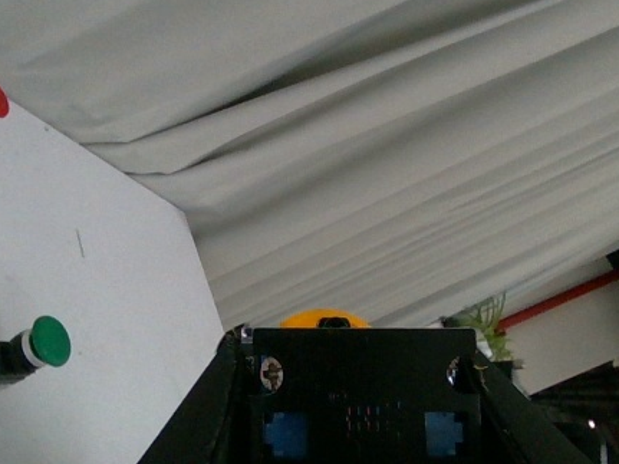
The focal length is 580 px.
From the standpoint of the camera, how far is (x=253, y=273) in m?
1.190

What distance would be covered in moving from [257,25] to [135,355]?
0.397m

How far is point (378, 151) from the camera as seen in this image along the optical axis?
1.018 meters

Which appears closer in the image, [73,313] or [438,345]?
[438,345]

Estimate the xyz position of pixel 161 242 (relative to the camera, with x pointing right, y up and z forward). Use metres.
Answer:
(-0.226, -0.015, 0.871)

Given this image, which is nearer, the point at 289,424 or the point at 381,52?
the point at 289,424

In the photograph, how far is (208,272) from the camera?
3.668ft

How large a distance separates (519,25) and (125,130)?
1.805 feet

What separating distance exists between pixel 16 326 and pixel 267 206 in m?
0.610

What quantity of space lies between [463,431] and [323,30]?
2.078 feet

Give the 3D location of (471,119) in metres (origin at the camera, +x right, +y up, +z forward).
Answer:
(0.284, 0.197, 1.006)

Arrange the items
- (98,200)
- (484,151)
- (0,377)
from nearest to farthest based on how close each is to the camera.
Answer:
1. (0,377)
2. (98,200)
3. (484,151)

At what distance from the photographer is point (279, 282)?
4.283 feet

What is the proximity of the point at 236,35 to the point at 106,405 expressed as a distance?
0.410 metres

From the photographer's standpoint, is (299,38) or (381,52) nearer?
(299,38)

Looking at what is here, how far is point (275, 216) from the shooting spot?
1.062 meters

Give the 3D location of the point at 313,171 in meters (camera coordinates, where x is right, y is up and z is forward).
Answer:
(0.007, 0.104, 0.984)

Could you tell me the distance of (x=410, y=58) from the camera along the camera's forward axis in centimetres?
73.7

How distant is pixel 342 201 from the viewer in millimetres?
1050

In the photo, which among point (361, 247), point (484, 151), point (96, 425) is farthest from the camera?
point (361, 247)

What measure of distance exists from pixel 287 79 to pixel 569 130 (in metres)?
0.707

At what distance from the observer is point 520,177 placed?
51.36 inches

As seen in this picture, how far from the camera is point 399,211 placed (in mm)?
1168
